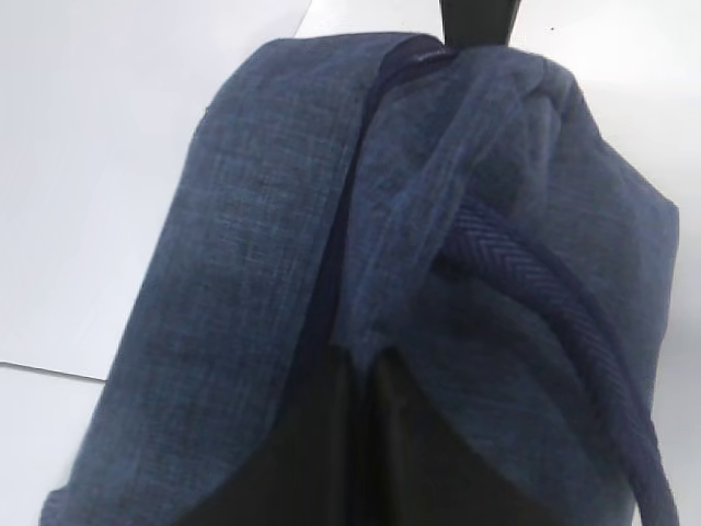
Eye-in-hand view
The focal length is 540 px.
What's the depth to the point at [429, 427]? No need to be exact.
0.08 m
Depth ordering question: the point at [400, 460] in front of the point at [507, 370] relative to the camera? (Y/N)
Y
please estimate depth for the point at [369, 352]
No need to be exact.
0.11 m
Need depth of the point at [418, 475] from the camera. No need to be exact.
0.07 m
